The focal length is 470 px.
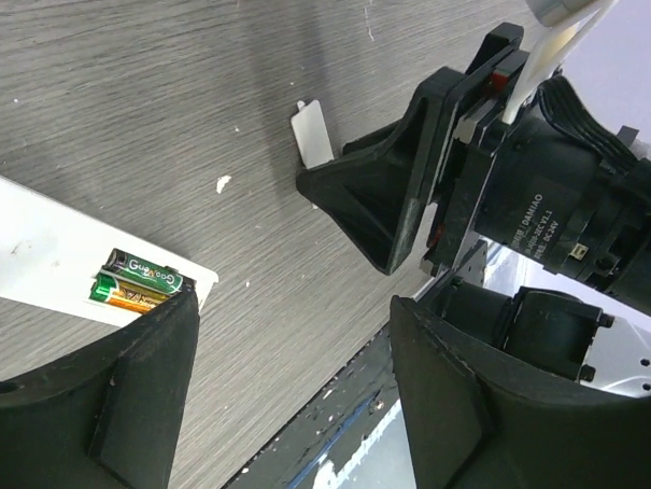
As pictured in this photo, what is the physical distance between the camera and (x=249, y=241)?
0.255 meters

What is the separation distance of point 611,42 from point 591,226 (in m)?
0.490

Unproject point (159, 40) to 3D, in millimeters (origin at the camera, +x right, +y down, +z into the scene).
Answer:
(-67, -83, 184)

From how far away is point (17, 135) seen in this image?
15.2 cm

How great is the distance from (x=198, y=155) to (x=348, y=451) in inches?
12.62

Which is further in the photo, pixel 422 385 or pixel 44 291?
pixel 44 291

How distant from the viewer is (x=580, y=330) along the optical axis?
402 millimetres

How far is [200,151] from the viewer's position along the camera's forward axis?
0.215 meters

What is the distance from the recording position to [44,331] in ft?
0.582

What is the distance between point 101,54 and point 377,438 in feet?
1.378

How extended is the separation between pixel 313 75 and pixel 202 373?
0.177 m

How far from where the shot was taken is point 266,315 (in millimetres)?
285

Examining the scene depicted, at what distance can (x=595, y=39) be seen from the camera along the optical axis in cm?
55.9

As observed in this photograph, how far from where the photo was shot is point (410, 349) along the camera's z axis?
11.8cm

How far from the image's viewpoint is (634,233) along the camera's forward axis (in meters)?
0.178

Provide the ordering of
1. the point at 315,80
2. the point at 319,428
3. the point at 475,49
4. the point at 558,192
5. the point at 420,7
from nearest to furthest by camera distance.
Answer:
the point at 558,192
the point at 315,80
the point at 420,7
the point at 319,428
the point at 475,49

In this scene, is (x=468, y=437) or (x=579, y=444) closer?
(x=579, y=444)

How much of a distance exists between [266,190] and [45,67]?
4.89 inches

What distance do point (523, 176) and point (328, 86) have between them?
13.2cm

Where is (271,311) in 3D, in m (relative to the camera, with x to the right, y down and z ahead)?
(-0.034, 0.042, 0.288)

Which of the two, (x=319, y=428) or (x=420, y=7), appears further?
(x=319, y=428)

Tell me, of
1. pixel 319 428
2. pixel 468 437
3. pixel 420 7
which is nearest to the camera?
pixel 468 437

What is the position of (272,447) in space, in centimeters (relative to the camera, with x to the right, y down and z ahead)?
(-3.8, 14.4, 32.9)
